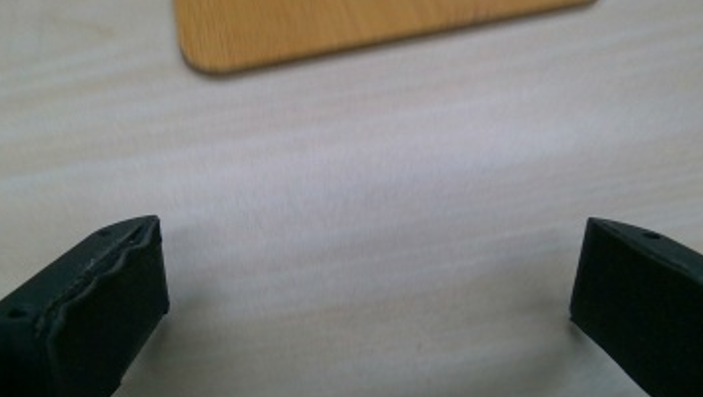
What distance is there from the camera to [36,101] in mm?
138

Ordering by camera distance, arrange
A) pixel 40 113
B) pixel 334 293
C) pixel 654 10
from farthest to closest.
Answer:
1. pixel 654 10
2. pixel 40 113
3. pixel 334 293

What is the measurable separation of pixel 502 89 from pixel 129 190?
0.408 feet

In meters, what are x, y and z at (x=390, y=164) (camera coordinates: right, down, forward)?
(0.012, -0.010, 0.133)

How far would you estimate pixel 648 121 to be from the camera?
0.14 m

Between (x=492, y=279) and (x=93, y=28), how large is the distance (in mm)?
159

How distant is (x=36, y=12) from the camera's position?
152mm

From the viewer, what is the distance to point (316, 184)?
12.9cm

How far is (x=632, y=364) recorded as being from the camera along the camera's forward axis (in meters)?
0.08

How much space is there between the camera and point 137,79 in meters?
0.14

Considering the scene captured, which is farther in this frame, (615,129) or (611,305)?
(615,129)

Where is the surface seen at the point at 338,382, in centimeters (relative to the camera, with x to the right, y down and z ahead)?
(-0.3, 4.6, 10.6)

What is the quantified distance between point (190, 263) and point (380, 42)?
0.312 ft

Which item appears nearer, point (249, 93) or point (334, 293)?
point (334, 293)

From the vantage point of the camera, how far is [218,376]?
0.10 metres

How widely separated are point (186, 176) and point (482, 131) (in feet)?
0.31

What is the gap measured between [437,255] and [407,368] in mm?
32

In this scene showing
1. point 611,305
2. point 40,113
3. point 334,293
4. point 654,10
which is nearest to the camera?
point 611,305

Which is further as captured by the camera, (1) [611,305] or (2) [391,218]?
(2) [391,218]

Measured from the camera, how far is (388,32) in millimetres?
147

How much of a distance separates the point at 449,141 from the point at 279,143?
5.4cm

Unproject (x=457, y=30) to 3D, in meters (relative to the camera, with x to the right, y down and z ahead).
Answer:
(0.037, -0.059, 0.155)

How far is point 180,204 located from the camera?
12.5 cm
